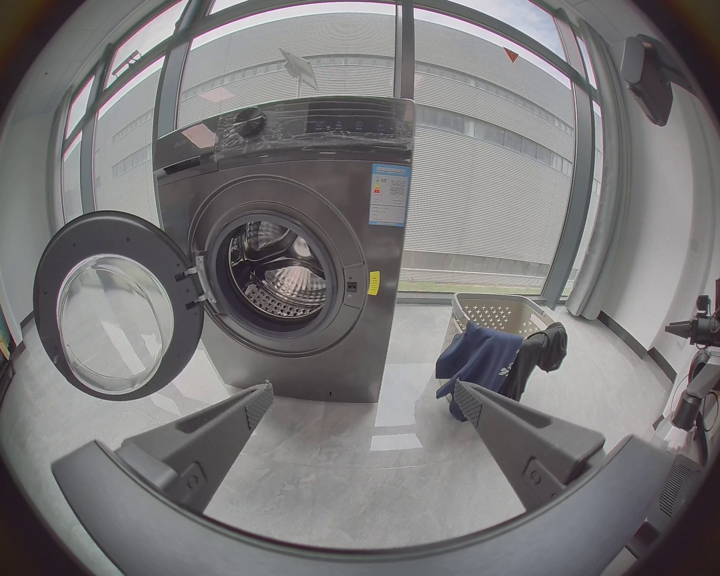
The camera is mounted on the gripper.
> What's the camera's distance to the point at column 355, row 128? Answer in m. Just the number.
0.267
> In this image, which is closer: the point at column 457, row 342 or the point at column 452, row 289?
point at column 457, row 342
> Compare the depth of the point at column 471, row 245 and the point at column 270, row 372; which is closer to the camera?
point at column 270, row 372
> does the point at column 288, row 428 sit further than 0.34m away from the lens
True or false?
true
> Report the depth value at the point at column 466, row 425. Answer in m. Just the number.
0.537
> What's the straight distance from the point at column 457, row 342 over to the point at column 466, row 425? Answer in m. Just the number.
0.319
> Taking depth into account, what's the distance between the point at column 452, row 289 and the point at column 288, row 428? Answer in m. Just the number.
1.279
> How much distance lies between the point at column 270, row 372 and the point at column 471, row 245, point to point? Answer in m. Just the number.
1.324
